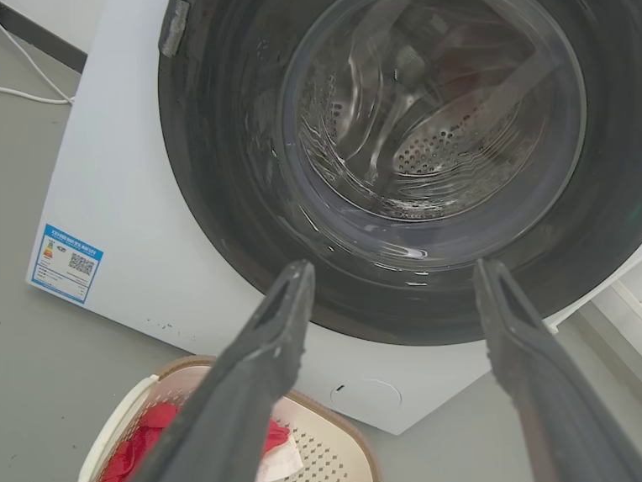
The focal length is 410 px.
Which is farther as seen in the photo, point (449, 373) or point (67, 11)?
point (67, 11)

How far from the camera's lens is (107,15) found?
0.399 meters

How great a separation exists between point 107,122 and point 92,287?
0.241 m

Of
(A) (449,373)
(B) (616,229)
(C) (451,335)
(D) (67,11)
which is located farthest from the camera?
(D) (67,11)

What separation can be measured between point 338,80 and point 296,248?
0.616 feet

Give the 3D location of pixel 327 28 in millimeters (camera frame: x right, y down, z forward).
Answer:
(6, -195, 386)

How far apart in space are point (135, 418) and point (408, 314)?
31.1 centimetres

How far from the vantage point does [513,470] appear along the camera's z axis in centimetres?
83.4

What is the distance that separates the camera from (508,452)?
2.842 feet

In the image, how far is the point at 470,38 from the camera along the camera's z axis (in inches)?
14.92

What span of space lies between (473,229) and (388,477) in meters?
0.471

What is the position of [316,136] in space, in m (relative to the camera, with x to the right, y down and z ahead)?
(-0.004, -0.114, 0.465)

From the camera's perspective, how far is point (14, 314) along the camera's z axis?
0.607 m

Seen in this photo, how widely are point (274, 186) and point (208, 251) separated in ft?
0.421

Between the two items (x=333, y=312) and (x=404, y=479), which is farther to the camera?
(x=404, y=479)

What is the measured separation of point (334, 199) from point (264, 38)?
7.63 inches

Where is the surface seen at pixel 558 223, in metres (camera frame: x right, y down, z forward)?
(0.255, -0.019, 0.410)

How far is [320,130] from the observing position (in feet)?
1.518

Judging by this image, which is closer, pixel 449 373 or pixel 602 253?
pixel 602 253

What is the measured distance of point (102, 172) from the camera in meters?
0.494

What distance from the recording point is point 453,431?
834 millimetres

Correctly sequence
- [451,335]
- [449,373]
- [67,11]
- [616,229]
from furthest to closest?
[67,11], [449,373], [451,335], [616,229]

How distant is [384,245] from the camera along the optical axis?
51.8 centimetres
